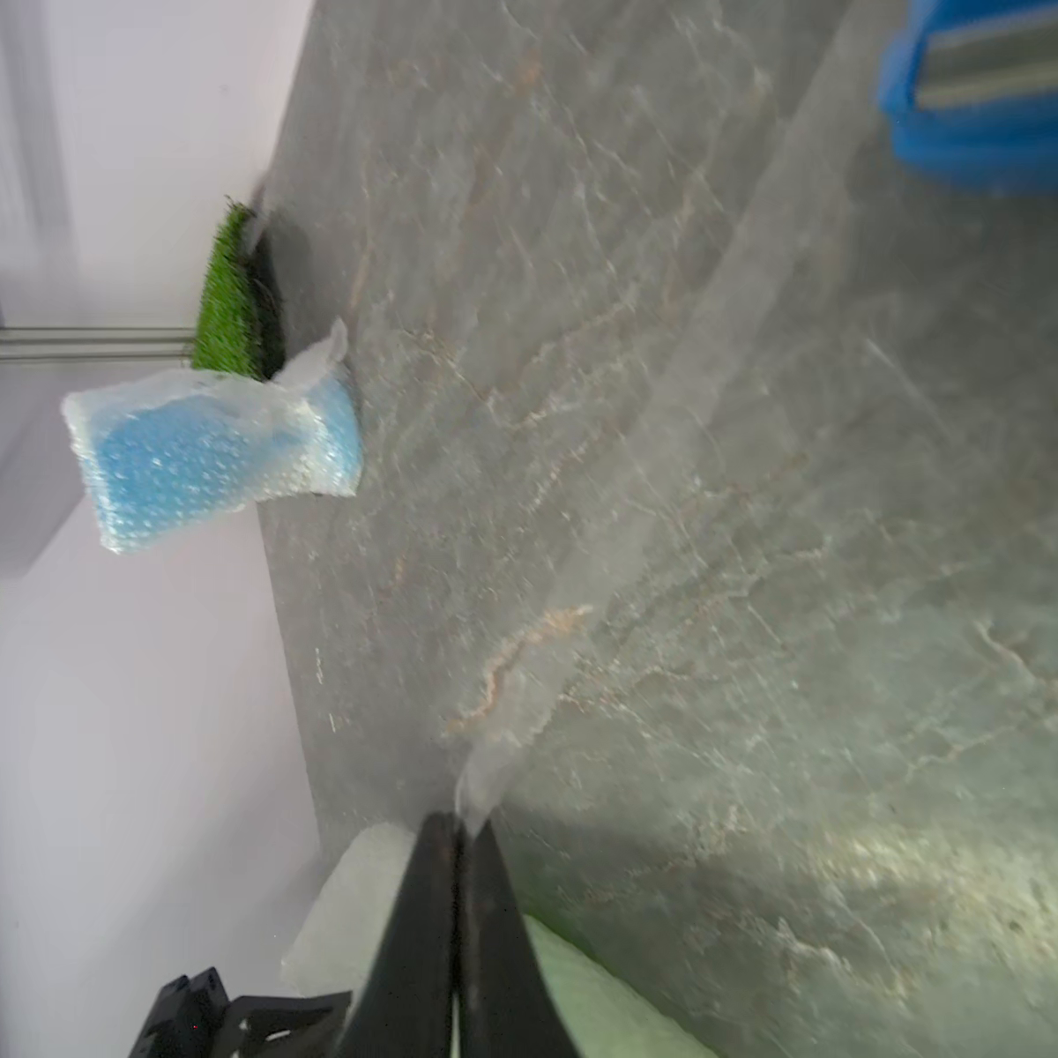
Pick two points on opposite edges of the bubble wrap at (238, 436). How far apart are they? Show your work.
Real size ≈ 17.1 cm
Edge pixels: (83, 479), (353, 405)
Size in pixels = sqrt((353 - 83)^2 + (479 - 405)^2) = 280 px
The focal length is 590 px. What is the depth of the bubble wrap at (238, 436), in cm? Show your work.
Distance = focal length * real size / size in pixels = 590 * 17.1 / 280 = 36.0 cm
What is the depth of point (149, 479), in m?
0.35
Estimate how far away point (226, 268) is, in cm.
54.4
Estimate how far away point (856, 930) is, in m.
0.17
